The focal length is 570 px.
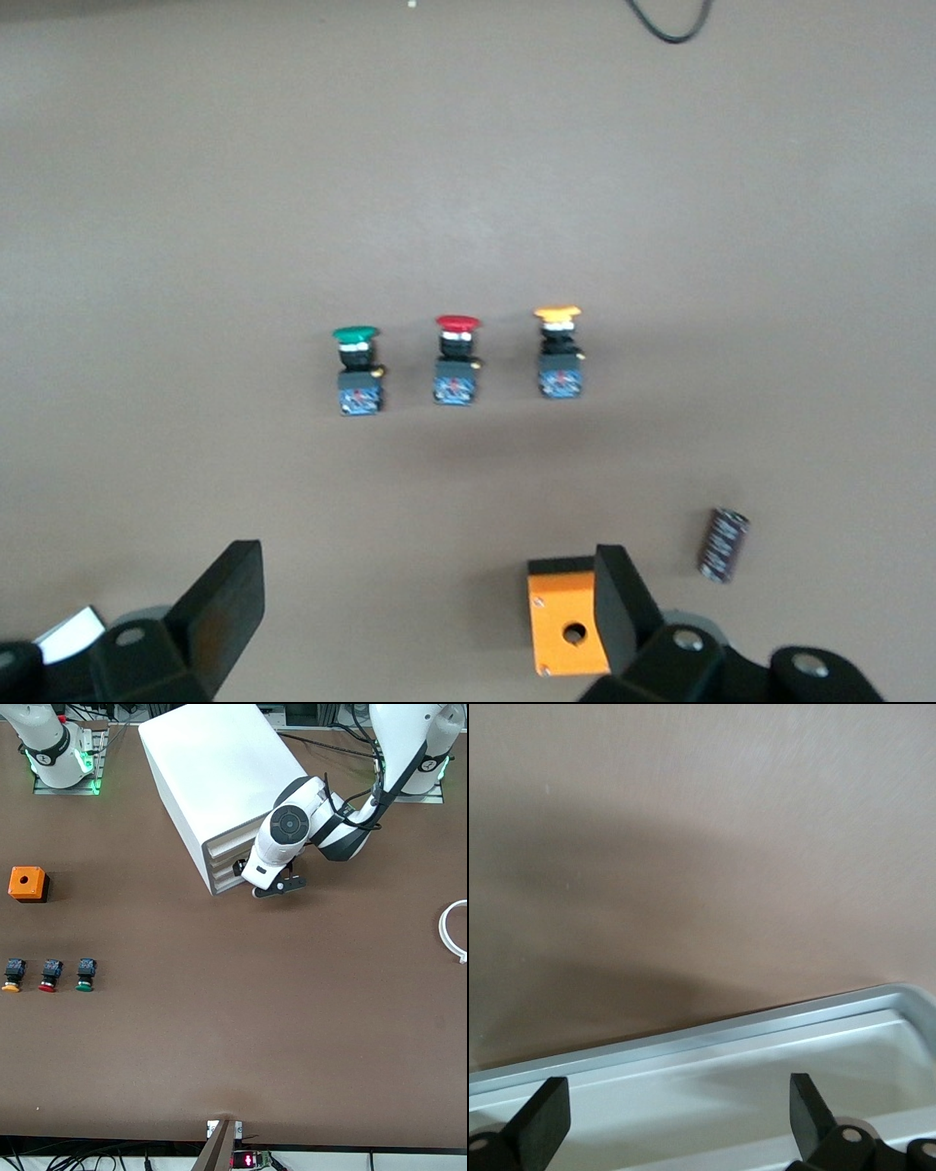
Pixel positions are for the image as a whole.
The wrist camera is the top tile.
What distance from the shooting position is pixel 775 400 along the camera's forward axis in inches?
20.34

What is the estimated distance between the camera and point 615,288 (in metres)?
0.51

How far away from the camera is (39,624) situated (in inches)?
23.01

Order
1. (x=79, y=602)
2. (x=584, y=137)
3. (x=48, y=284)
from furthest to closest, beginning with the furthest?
(x=79, y=602)
(x=48, y=284)
(x=584, y=137)

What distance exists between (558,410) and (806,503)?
252 mm

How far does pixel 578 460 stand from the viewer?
534 mm

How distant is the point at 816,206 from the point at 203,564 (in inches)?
26.39

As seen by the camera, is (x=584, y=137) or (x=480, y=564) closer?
(x=584, y=137)

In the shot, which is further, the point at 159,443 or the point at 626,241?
the point at 159,443

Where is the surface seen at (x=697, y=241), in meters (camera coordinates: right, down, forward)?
(0.200, -0.099, 0.500)

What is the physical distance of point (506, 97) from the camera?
1.610ft

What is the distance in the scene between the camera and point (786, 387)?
20.26 inches

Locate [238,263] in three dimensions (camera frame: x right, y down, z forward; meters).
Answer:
(-0.216, -0.083, 0.523)

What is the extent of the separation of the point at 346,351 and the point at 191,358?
6.40 inches

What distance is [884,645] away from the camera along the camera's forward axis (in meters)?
0.55

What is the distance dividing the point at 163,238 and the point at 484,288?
0.992 ft

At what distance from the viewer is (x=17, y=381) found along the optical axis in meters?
0.55
